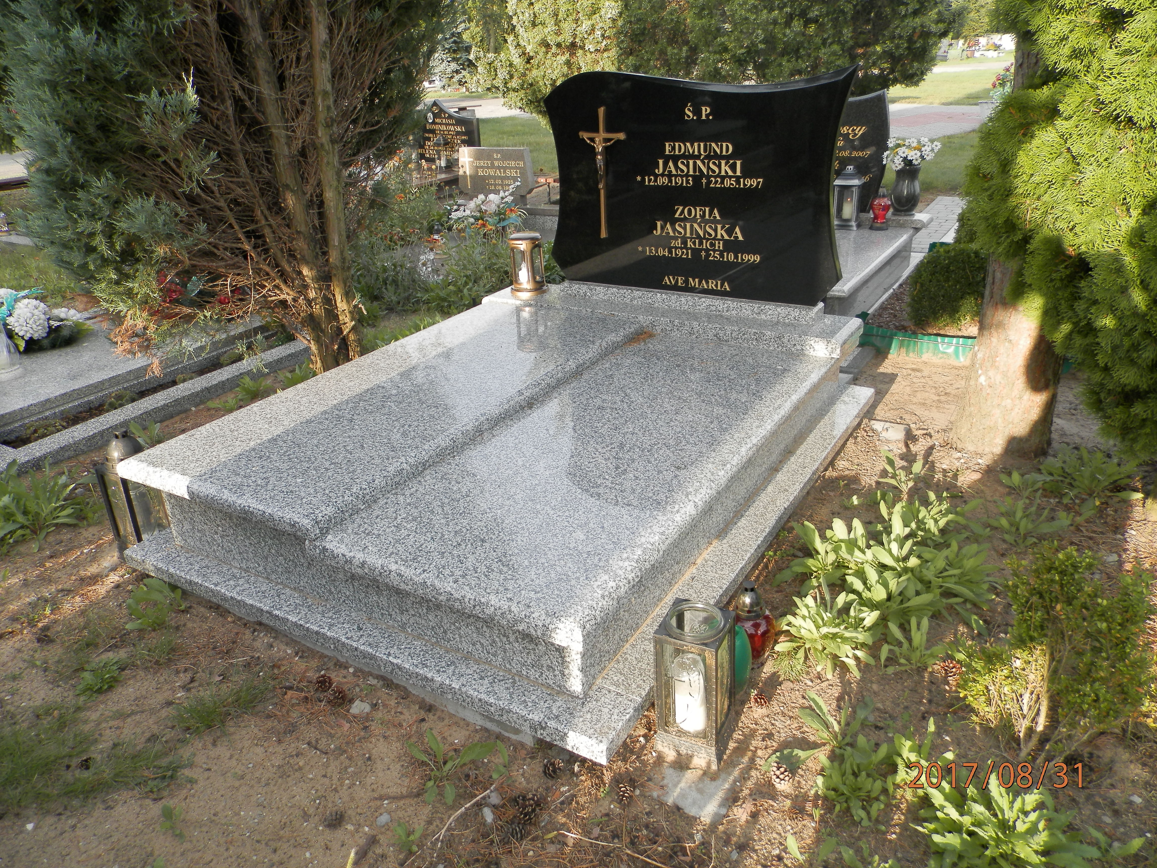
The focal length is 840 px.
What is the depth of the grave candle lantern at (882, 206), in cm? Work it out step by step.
Edge pixels: (880, 187), (880, 230)
True size ~ 26.3 cm
Apparent size = 230 - 187 = 43 px
Depth = focal length * true size / apparent size = 840 * 26.3 / 43 = 513.8 cm
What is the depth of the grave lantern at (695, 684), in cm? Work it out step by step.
Edge pixels: (694, 601), (696, 768)
True size ~ 33.6 cm
Apparent size = sqrt((696 - 694)**2 + (768 - 601)**2) = 167 px
Depth = focal length * true size / apparent size = 840 * 33.6 / 167 = 169.0 cm
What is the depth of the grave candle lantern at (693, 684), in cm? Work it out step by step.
Edge pixels: (696, 601), (701, 769)
True size ~ 33.6 cm
Apparent size = sqrt((701 - 696)**2 + (769 - 601)**2) = 168 px
Depth = focal length * true size / apparent size = 840 * 33.6 / 168 = 168.0 cm
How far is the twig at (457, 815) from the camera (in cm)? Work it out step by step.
Edge pixels: (426, 847), (492, 785)
True size ~ 17.2 cm
Apparent size = sqrt((492 - 426)**2 + (847 - 785)**2) = 91 px
Depth = focal length * true size / apparent size = 840 * 17.2 / 91 = 158.8 cm
